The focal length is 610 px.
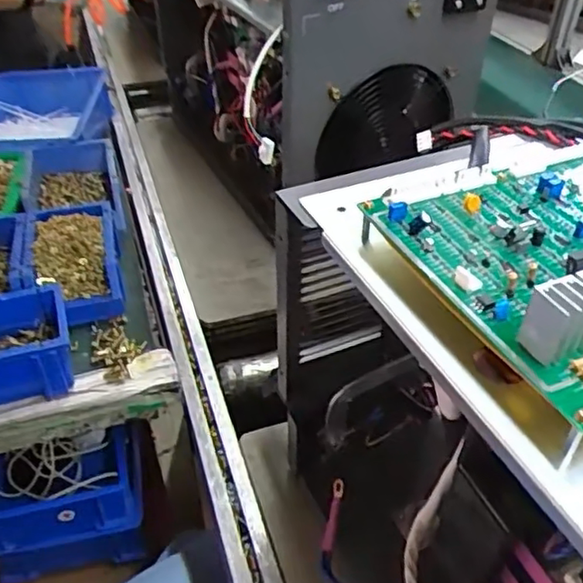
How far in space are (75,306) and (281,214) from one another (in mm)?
358

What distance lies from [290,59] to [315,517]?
1.576 feet

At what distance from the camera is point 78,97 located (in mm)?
1106

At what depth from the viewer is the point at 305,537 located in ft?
1.736

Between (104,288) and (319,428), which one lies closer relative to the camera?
(319,428)

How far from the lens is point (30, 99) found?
1.095m

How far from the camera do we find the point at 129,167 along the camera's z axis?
106.2cm

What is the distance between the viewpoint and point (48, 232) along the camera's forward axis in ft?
2.331

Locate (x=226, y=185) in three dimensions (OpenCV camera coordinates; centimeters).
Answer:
(-10.9, -17.5, 100.6)

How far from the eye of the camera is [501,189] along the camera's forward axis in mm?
371

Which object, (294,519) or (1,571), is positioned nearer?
(294,519)

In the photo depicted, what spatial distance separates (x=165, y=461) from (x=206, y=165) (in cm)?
55.1

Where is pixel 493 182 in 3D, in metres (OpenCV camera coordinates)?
(0.126, -0.068, 0.378)

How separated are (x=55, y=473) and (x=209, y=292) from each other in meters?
0.320

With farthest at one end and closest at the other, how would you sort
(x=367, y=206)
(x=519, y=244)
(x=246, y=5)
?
(x=246, y=5) → (x=367, y=206) → (x=519, y=244)

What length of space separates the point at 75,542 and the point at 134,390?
0.294 meters

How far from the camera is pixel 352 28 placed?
2.141 ft

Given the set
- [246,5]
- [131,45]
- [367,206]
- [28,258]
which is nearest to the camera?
[367,206]

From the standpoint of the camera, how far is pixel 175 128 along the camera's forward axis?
115.9cm

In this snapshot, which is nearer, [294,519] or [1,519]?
[294,519]

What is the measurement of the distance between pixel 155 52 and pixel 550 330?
1.439 metres

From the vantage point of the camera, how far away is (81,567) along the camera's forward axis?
823 millimetres

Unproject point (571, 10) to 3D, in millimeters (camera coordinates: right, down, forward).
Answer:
(628, -631, 1359)
